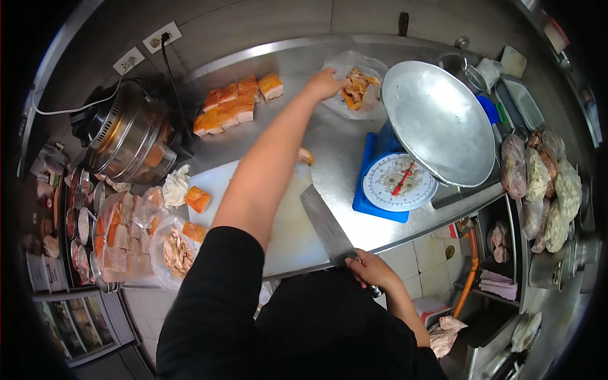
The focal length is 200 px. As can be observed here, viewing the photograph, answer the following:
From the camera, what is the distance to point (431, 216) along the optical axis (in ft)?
1.810

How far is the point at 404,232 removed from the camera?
0.543 m

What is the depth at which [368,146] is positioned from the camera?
1.906 ft

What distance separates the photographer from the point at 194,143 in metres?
0.600

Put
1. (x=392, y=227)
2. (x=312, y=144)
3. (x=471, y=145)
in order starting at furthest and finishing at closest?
(x=312, y=144) > (x=392, y=227) > (x=471, y=145)

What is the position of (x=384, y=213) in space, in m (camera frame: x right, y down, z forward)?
(0.215, 0.063, 0.544)

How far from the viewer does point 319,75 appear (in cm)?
36.6

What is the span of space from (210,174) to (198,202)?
12.9 cm

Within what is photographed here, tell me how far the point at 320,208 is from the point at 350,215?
117 millimetres

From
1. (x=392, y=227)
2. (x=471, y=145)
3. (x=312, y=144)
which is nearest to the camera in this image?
(x=471, y=145)

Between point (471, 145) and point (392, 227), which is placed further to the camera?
point (392, 227)

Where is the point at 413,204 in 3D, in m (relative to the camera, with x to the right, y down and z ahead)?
(0.289, 0.035, 0.495)

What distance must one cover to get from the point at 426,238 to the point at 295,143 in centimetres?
159.6

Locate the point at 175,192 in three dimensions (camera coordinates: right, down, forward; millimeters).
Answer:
(-427, 0, 500)

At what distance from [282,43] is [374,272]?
0.738 metres

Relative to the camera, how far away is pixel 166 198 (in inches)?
20.04

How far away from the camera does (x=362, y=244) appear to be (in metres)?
0.533

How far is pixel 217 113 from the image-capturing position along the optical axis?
556 mm

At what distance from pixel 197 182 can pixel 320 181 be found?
1.308ft

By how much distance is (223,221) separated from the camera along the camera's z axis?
8.91 inches

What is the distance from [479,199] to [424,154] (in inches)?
22.27

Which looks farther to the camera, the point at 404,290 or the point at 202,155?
the point at 202,155
